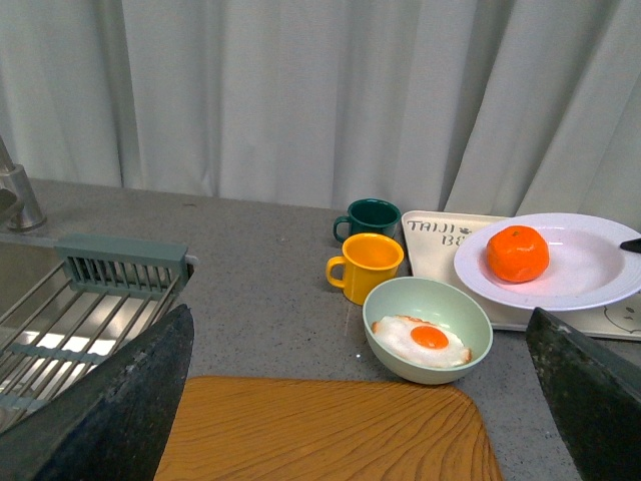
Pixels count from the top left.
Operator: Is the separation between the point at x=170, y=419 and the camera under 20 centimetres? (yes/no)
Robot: yes
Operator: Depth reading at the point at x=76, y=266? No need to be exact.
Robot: It's 61 centimetres away.
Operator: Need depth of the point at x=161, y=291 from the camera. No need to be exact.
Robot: I'd estimate 60 centimetres.
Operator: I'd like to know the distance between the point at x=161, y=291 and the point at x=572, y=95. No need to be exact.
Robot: Roughly 67 centimetres in a straight line.
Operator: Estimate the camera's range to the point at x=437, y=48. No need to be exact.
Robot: Around 55 centimetres.
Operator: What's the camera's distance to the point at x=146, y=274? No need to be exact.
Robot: Depth: 60 centimetres.
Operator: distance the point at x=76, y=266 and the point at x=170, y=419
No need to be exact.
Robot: Just about 62 centimetres.
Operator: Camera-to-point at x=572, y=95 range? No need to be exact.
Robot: 57 centimetres from the camera.
